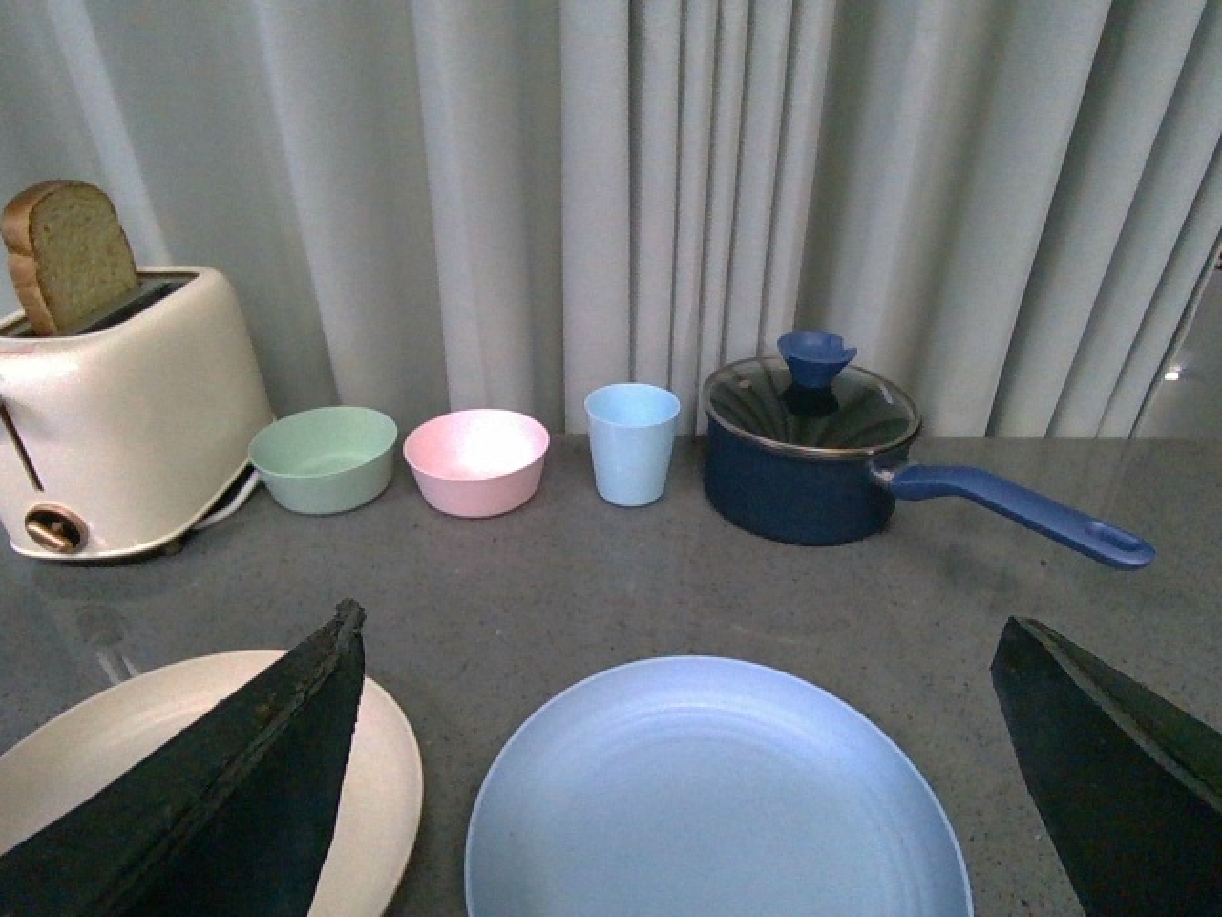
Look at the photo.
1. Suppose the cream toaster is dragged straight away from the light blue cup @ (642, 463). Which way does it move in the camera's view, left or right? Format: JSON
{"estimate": "left"}
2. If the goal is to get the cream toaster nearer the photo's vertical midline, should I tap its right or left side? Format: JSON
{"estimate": "left"}
